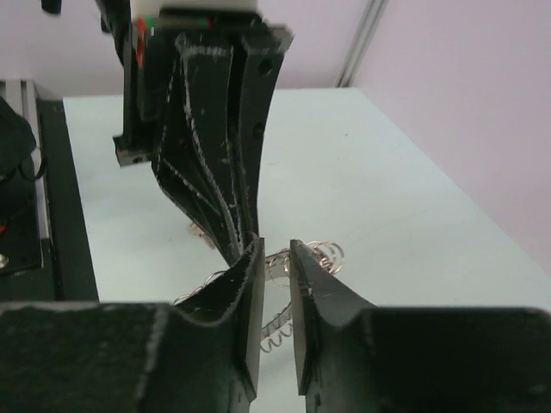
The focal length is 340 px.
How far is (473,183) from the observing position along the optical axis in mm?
670

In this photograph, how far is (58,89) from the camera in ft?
2.035

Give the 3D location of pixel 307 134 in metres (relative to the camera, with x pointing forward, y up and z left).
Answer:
(0.700, 0.153, -0.059)

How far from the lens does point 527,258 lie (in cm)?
59.3

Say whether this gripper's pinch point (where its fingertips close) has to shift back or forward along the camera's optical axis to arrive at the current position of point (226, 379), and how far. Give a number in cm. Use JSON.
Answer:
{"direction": "back", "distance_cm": 8.8}

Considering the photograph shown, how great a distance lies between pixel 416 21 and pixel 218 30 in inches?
28.42

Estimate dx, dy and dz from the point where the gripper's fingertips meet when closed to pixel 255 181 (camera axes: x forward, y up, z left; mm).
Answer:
(35, 32, 12)

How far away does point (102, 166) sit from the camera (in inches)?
20.33

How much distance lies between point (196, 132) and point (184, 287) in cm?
30.3

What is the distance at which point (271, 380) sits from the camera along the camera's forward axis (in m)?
0.366

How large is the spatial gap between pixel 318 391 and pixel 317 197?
515mm

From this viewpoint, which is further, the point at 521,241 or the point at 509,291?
the point at 521,241

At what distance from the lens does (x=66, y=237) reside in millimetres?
428

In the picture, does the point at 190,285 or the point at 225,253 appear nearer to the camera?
the point at 225,253

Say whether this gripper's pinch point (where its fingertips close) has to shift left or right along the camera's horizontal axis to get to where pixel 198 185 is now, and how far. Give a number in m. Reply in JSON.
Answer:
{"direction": "left", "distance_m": 0.044}

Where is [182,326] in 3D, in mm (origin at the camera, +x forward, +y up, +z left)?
(39, -14, 11)

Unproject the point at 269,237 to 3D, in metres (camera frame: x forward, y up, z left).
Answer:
(0.498, -0.043, 0.015)

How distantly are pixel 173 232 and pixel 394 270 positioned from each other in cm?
33.1

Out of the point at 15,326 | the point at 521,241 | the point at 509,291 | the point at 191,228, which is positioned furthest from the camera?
the point at 521,241

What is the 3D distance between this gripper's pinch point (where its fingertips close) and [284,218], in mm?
381

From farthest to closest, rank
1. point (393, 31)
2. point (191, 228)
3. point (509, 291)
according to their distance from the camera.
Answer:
point (393, 31) → point (509, 291) → point (191, 228)

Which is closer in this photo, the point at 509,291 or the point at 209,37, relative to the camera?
the point at 209,37

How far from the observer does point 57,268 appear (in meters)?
0.398

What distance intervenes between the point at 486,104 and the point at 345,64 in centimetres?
37.5

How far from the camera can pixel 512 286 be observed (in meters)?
0.542

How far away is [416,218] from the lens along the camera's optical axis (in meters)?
0.602

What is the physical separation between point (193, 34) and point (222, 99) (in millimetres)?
29
